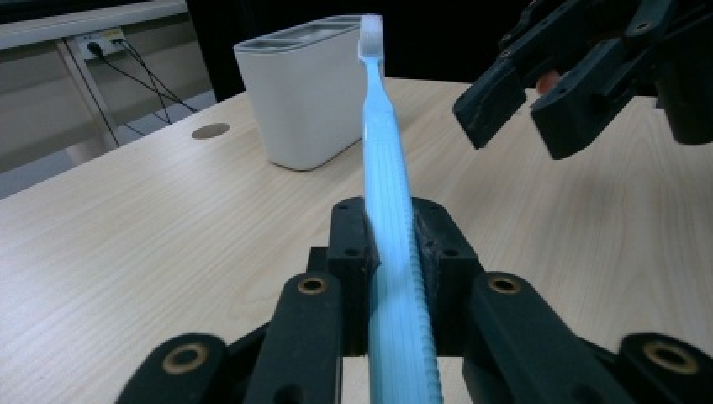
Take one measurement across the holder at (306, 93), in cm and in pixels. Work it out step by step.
True span: about 13.7 cm
Edge pixels: (294, 26), (332, 155)
Span in the image = sqrt((332 - 294)^2 + (155 - 26)^2) = 134 px
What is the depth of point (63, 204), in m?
0.35
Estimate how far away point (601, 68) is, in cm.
12.9
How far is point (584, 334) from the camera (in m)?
0.18
